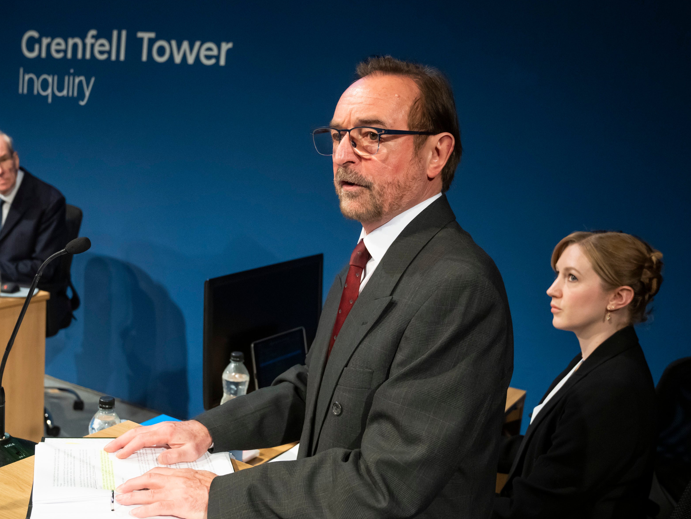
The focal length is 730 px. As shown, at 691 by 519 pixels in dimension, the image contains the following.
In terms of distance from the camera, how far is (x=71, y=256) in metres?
4.10

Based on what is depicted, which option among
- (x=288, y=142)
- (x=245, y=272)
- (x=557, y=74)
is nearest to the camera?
(x=245, y=272)

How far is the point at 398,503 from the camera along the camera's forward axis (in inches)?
40.3

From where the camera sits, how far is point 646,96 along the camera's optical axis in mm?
3039

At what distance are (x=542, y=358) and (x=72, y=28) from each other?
3.38 metres

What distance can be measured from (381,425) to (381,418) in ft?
0.05

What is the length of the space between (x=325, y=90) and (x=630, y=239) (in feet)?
6.25

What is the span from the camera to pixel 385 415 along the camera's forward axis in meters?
1.07

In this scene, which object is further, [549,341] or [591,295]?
[549,341]

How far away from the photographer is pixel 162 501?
1076 mm

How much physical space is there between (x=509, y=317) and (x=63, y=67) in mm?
4123

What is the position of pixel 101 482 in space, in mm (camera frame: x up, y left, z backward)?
(-362, 395, -1153)

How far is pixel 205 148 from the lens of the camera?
4.06 m

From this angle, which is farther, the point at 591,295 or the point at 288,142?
the point at 288,142

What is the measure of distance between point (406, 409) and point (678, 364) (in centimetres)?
151

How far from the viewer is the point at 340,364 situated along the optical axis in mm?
1175

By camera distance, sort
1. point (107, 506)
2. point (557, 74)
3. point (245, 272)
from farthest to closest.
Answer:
point (557, 74), point (245, 272), point (107, 506)

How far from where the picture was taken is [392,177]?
1234mm

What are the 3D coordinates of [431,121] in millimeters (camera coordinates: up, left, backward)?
(233, -146, -1248)

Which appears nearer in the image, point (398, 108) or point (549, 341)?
point (398, 108)

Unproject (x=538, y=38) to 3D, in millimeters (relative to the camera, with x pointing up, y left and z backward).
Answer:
(948, -829, -3205)

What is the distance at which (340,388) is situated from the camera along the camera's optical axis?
3.80 feet

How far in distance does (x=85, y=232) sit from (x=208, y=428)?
3545mm
